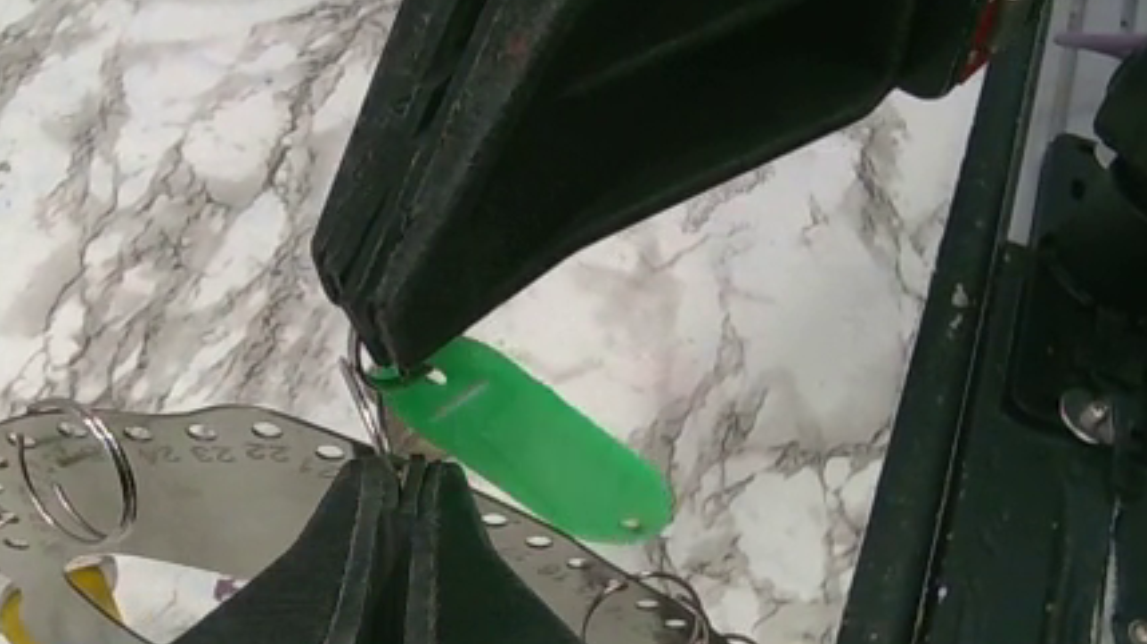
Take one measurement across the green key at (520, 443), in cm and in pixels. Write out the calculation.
Physical size ≈ 1.7 cm
Opposite edges: (493, 484), (555, 394)
Size in the image = sqrt((555 - 493)^2 + (484 - 394)^2) = 109 px
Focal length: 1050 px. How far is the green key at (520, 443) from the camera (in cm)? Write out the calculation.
Depth = focal length * physical size / size in the image = 1050 * 1.7 / 109 = 16.4 cm
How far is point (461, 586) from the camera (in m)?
0.096
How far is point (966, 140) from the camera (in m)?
0.560
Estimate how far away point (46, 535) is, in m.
0.160
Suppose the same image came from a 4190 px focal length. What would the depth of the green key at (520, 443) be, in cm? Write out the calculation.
Depth = focal length * physical size / size in the image = 4190 * 1.7 / 109 = 65.3 cm
